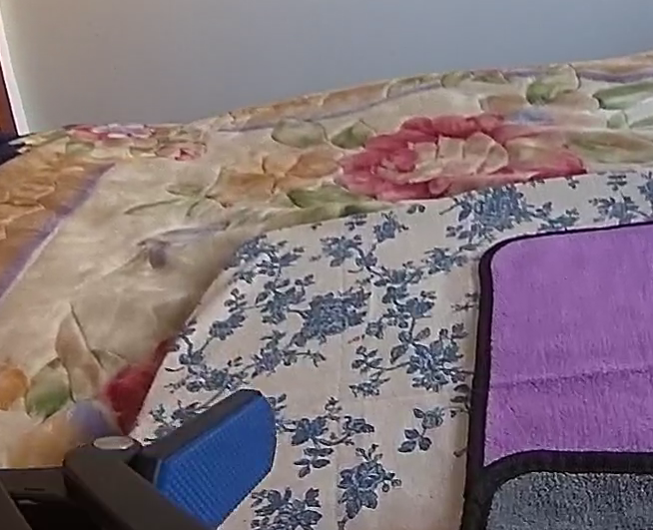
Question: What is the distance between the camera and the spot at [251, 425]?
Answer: roughly 13.7 cm

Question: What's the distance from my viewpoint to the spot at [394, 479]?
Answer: roughly 34.6 cm

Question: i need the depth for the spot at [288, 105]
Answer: roughly 108.5 cm

